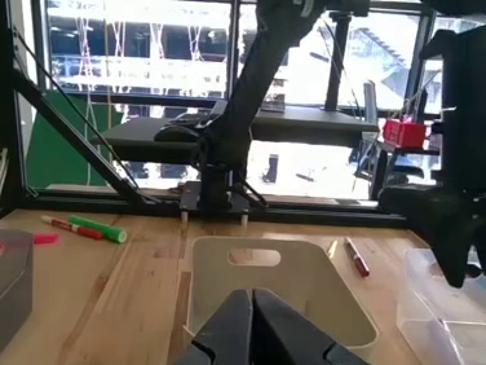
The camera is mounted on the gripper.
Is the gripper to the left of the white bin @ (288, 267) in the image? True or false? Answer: True.
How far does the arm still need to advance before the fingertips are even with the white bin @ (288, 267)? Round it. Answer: 32cm.
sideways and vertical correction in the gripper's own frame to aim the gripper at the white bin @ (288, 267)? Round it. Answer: Right by 7cm, down by 14cm.
